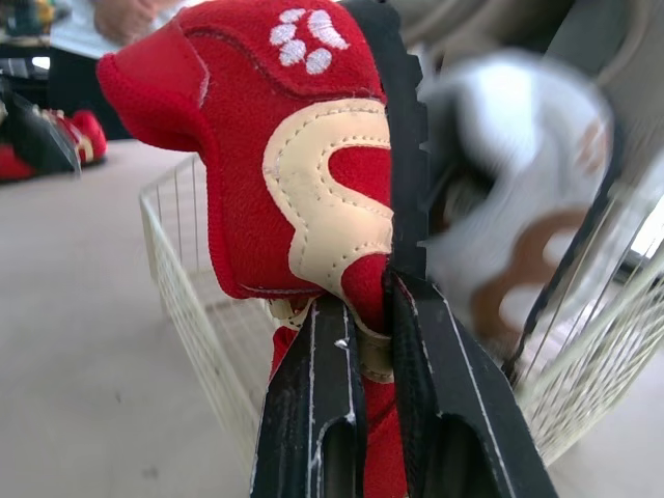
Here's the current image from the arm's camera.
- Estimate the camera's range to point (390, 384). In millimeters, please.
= 90
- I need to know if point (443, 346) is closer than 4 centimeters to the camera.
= No.
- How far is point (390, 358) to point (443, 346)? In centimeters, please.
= 2.3
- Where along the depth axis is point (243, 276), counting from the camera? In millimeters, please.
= 88
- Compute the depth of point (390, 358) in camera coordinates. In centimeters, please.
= 8.8
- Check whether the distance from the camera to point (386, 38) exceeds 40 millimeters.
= Yes.
